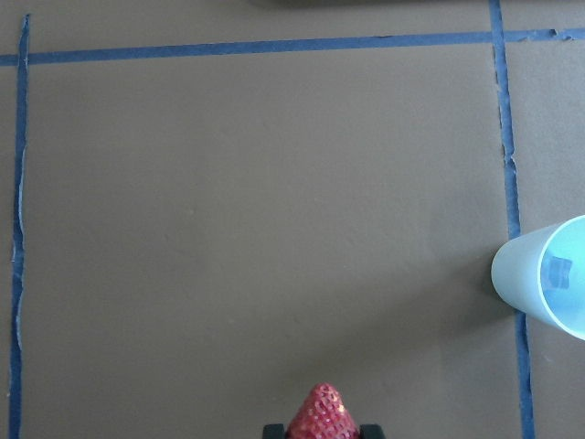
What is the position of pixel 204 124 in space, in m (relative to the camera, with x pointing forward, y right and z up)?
(0.352, -0.073, 0.081)

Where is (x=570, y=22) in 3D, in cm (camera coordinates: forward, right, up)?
(35.8, 23.6, 17.0)

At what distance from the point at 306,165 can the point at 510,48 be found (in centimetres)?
19.8

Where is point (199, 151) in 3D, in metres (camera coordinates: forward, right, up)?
(0.350, -0.077, 0.058)

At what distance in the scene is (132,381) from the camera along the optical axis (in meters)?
0.335

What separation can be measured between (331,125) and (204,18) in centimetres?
14.1

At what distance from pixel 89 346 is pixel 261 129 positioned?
22.2 cm

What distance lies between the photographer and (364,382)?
334 mm

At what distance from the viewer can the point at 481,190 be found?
0.347 meters

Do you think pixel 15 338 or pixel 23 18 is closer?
pixel 15 338

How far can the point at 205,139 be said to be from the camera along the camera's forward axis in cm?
35.1

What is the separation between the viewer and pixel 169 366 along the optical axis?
33.6cm

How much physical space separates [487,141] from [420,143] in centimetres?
5.5

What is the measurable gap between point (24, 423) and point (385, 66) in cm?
40.9

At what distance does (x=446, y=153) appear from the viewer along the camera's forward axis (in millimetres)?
350

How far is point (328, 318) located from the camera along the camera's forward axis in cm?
33.9

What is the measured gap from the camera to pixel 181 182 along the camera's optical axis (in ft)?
1.142

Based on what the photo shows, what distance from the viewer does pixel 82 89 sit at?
0.355m

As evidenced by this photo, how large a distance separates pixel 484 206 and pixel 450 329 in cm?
10.3
